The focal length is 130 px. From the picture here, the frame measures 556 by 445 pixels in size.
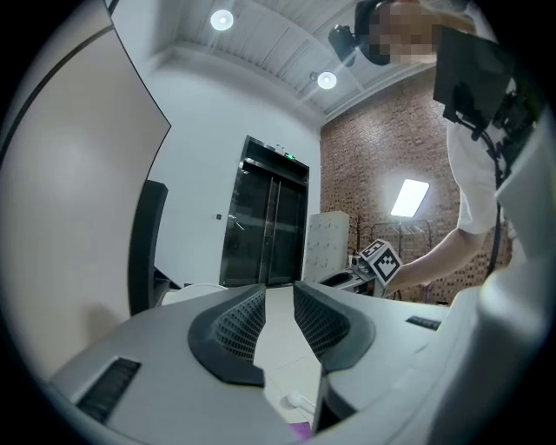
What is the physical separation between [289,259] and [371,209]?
7.292ft

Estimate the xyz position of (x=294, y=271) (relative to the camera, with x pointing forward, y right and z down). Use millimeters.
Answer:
(3243, 385, 1350)

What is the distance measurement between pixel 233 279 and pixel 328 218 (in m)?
2.443

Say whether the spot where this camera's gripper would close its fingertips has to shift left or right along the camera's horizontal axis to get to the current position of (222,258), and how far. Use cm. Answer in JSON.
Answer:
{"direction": "left", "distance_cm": 103.0}

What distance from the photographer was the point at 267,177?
9.977ft

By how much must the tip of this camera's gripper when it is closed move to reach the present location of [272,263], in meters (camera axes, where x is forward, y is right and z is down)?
(2.822, -0.165, 0.971)

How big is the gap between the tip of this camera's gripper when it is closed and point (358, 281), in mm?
214

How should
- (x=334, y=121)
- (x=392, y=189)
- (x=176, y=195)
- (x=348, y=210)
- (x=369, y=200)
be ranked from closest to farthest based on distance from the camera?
1. (x=176, y=195)
2. (x=392, y=189)
3. (x=369, y=200)
4. (x=348, y=210)
5. (x=334, y=121)

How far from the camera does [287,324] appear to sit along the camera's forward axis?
1.410m

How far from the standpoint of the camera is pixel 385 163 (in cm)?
228.2

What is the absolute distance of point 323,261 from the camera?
2774 mm

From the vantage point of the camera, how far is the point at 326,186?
144.21 inches

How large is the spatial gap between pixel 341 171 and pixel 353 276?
367.7 cm

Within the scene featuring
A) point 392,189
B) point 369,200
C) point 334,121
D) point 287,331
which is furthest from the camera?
point 334,121

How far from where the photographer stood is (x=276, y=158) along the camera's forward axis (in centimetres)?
315.9

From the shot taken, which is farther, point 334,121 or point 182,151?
point 334,121

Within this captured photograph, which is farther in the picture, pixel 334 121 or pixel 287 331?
pixel 334 121

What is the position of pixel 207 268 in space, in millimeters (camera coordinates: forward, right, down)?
(2053, -1258, 854)

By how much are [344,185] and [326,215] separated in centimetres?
100.3

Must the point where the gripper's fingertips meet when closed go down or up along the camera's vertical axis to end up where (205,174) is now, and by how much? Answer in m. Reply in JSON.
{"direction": "up", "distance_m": 0.887}

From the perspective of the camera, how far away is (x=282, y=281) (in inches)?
119.23

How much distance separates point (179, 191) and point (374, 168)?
3.980 meters

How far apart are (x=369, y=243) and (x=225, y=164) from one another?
3.329 meters

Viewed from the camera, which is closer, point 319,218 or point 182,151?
point 182,151

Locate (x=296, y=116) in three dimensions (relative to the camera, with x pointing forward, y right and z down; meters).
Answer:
(3.658, 0.576, -3.377)

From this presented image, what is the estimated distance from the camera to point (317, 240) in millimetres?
3055

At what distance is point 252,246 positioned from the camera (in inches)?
106.38
